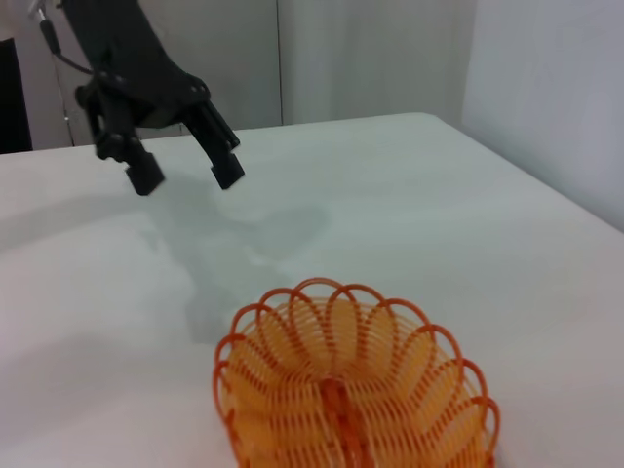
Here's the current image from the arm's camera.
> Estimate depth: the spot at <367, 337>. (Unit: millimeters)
375 mm
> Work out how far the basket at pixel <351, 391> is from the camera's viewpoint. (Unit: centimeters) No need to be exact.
35 cm
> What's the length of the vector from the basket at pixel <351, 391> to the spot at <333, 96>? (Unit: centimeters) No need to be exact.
114 cm
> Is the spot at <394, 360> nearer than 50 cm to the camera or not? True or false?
True
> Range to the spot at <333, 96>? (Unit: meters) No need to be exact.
1.41 m
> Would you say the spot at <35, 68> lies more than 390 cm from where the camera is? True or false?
False
